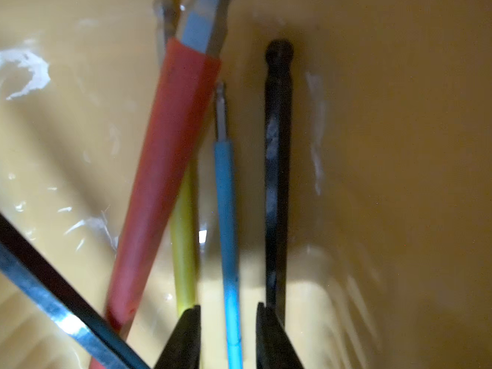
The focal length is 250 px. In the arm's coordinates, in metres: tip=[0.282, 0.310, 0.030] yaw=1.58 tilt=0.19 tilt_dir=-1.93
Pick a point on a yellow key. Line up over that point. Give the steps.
Yellow key: pixel (184, 254)
Going straight down, the gripper lands at: (228, 303)
Error right in the picture ≈ -0.016 m
Error up in the picture ≈ 0.023 m
Picture right, in the arm's axes = (cos(yaw), sin(yaw)) = (cos(1.58), sin(1.58)) = (-0.009, 1.000)
Picture up, in the arm's axes = (-sin(yaw), cos(yaw)) = (-1.000, -0.009)
Move = error right * picture right + error up * picture up = -0.016 * (-0.009, 1.000) + 0.023 * (-1.000, -0.009) = (-0.023, -0.016) m
Target = tip + move = (0.282, 0.310) + (-0.023, -0.016) = (0.259, 0.294) m
Length of the move = sqrt((-0.023)^2 + (-0.016)^2) = 0.028 m
Lined up before the move (within 0.02 m)? 0.028 >= 0.02, so no
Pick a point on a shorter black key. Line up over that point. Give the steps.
Shorter black key: pixel (278, 178)
Going straight down, the gripper lands at: (228, 303)
Error right in the picture ≈ 0.015 m
Error up in the picture ≈ 0.051 m
Picture right, in the arm's axes = (cos(yaw), sin(yaw)) = (cos(1.58), sin(1.58)) = (-0.009, 1.000)
Picture up, in the arm's axes = (-sin(yaw), cos(yaw)) = (-1.000, -0.009)
Move = error right * picture right + error up * picture up = 0.015 * (-0.009, 1.000) + 0.051 * (-1.000, -0.009) = (-0.051, 0.015) m
Target = tip + move = (0.282, 0.310) + (-0.051, 0.015) = (0.231, 0.325) m
Length of the move = sqrt((-0.051)^2 + 0.015^2) = 0.053 m
Lined up before the move (within 0.02 m)? 0.053 >= 0.02, so no
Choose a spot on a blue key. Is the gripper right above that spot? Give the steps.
Blue key: pixel (225, 196)
Going straight down, the gripper lands at: (228, 303)
Error right in the picture ≈ -0.002 m
Error up in the picture ≈ 0.045 m
Picture right, in the arm's axes = (cos(yaw), sin(yaw)) = (cos(1.58), sin(1.58)) = (-0.009, 1.000)
Picture up, in the arm's axes = (-sin(yaw), cos(yaw)) = (-1.000, -0.009)
Move = error right * picture right + error up * picture up = -0.002 * (-0.009, 1.000) + 0.045 * (-1.000, -0.009) = (-0.045, -0.002) m
Target = tip + move = (0.282, 0.310) + (-0.045, -0.002) = (0.237, 0.308) m
Length of the move = sqrt((-0.045)^2 + (-0.002)^2) = 0.045 m
Lined up (within 0.02 m)? 0.045 >= 0.02, so no
